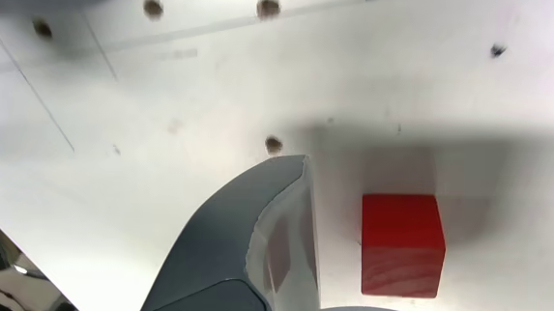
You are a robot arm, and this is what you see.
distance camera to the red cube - 7in
